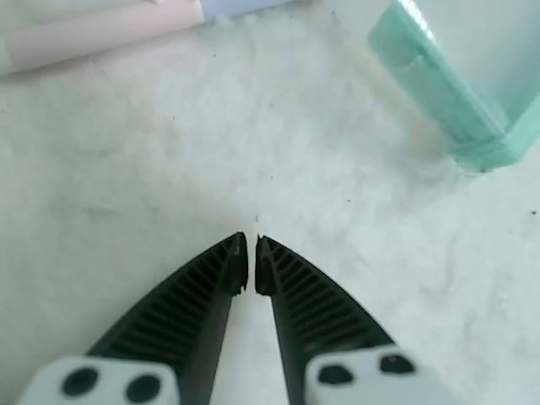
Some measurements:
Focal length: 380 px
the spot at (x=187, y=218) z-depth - 14.1 cm
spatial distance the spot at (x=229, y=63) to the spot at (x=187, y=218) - 6.5 cm
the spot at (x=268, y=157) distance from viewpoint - 14.6 cm
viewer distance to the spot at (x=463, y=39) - 16.1 cm
